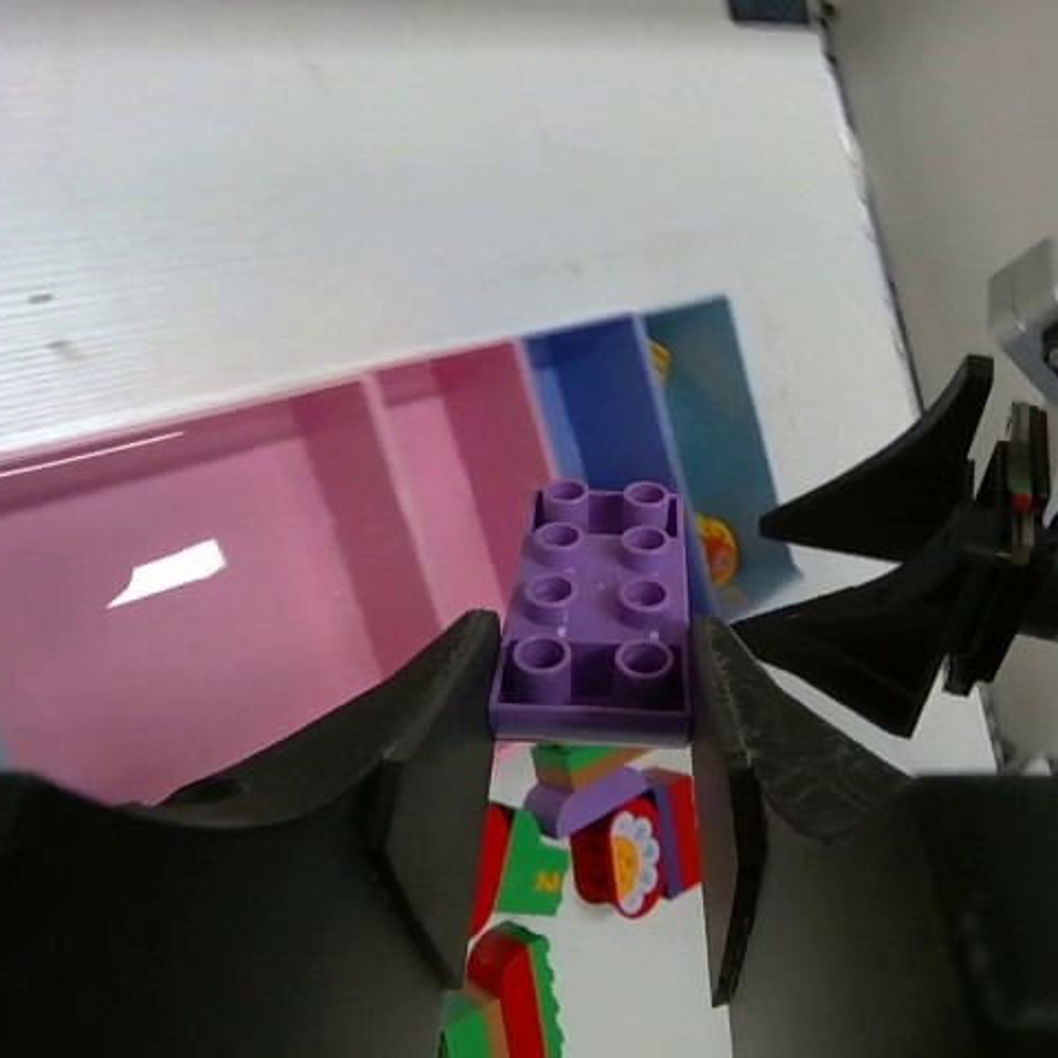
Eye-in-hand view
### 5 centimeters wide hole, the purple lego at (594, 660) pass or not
yes

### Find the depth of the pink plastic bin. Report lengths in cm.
34.0

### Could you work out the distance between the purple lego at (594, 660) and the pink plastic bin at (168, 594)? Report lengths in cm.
26.3

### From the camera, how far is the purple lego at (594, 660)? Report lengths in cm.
14.5

